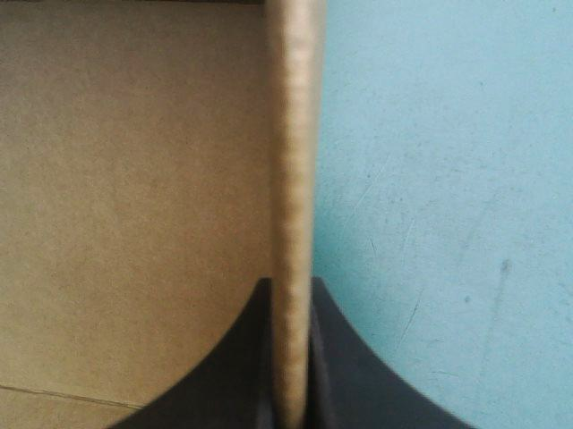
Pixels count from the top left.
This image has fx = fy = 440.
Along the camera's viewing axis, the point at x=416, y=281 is 0.336 meters out.
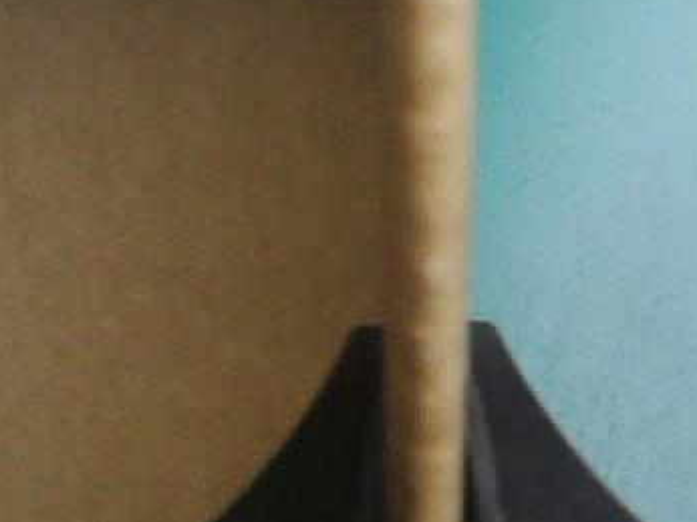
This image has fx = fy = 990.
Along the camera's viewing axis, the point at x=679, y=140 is 0.470 meters out.
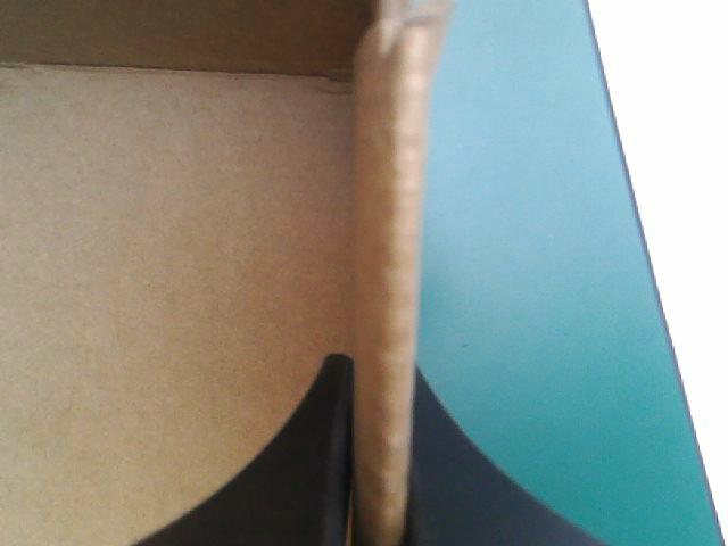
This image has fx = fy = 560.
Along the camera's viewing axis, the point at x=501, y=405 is 0.225 meters out.
